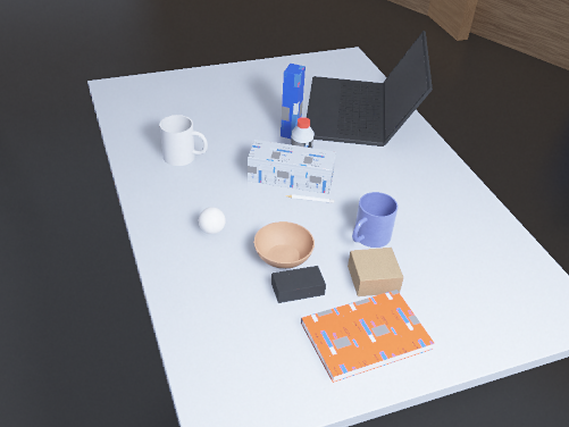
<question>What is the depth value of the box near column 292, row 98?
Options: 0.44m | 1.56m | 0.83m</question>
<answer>1.56m</answer>
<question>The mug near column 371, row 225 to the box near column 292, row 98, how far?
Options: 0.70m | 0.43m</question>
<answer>0.43m</answer>
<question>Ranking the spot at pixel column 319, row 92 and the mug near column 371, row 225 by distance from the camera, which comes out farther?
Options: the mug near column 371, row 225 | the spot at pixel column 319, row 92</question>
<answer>the spot at pixel column 319, row 92</answer>
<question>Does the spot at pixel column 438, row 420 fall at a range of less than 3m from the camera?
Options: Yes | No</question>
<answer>Yes</answer>
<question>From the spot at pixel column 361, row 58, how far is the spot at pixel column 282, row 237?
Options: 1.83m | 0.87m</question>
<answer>0.87m</answer>
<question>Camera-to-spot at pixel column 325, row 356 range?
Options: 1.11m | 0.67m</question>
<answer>1.11m</answer>
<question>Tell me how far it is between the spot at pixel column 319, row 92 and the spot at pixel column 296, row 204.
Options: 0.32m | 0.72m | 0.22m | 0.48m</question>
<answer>0.48m</answer>
